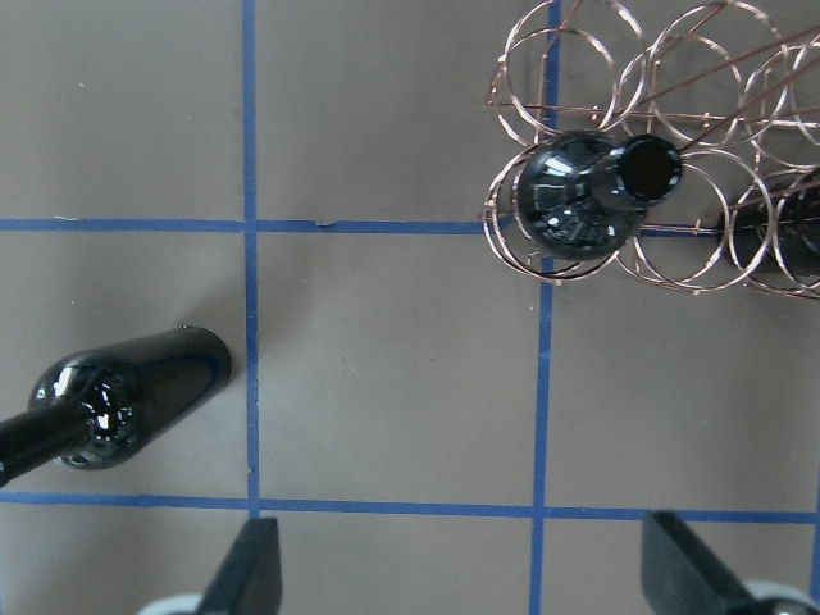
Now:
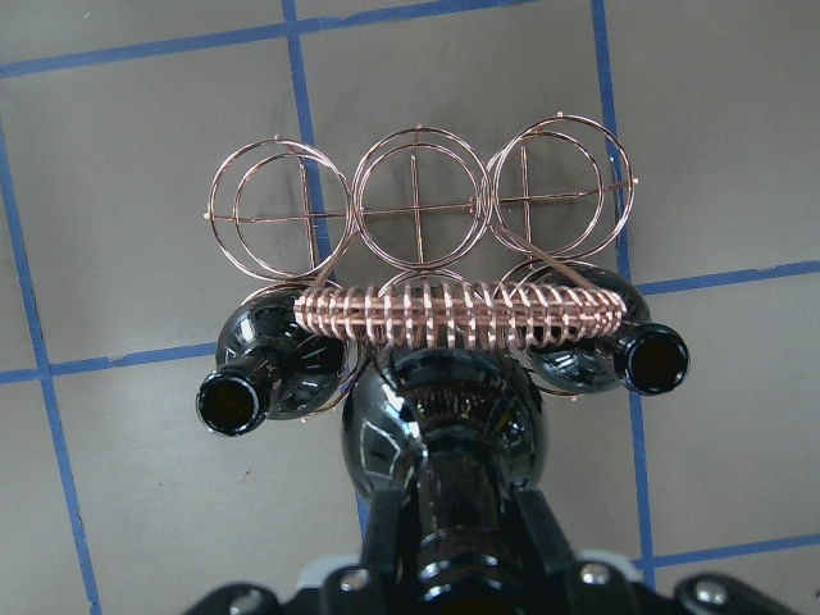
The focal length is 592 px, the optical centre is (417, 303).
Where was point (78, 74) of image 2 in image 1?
out of view
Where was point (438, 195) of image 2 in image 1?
[678, 103]
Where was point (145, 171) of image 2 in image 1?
[389, 38]
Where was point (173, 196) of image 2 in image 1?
[412, 68]
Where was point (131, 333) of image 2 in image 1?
[344, 200]
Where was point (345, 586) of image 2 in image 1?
on the gripper
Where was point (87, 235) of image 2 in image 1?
[320, 94]
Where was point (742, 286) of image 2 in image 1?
out of view
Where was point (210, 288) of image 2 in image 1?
[431, 166]
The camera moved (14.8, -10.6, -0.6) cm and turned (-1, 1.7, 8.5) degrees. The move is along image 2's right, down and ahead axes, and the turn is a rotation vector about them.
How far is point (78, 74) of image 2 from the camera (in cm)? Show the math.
Match in image 1: out of view, so can't triangulate
Estimated depth: about 45.8 cm
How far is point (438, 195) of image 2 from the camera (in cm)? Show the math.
Match in image 1: (678, 103)
Lens distortion: small
With the camera's turn undone = (678, 103) rotated by (1, -1.7, -8.5) degrees = (626, 59)
Parallax in x = 626 - 438 = 188 px
Pixels from centre = 626 - 417 = 209 px
Depth = (focal length * move right - pixels from centre * move ahead) / parallax = (592 * 14.8 - 209 * (-0.6)) / 188 = (8761.6 - (-125.4)) / 188 = 8887 / 188 = 47.3 cm
